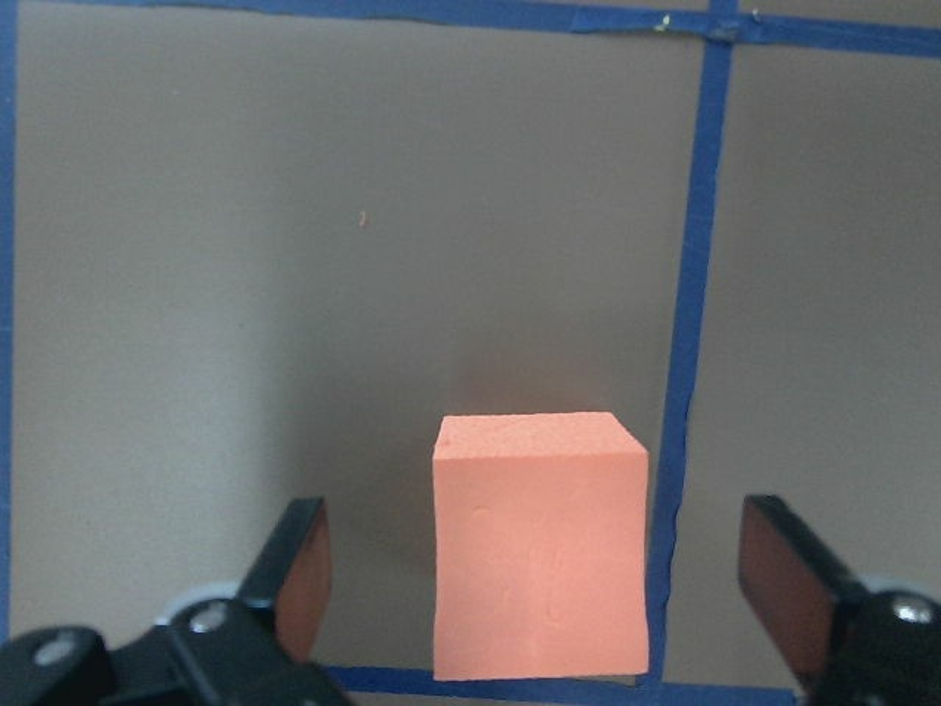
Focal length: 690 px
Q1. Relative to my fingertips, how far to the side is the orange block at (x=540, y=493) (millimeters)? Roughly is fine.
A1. 4 mm right.

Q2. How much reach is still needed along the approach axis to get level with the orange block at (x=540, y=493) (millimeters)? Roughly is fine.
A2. 27 mm.

